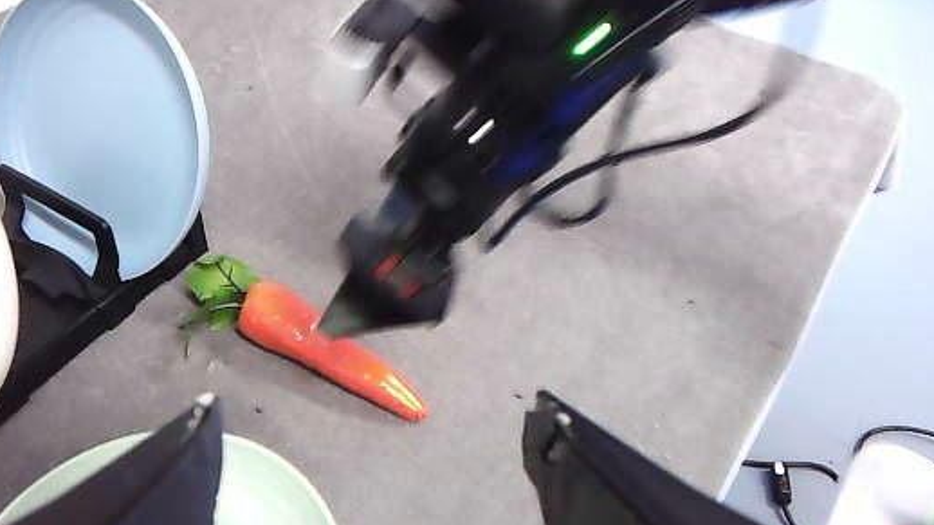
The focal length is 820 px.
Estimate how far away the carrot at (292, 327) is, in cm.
54.8
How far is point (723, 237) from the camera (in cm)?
63.7
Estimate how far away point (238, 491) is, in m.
0.47
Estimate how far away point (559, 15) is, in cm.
32.2
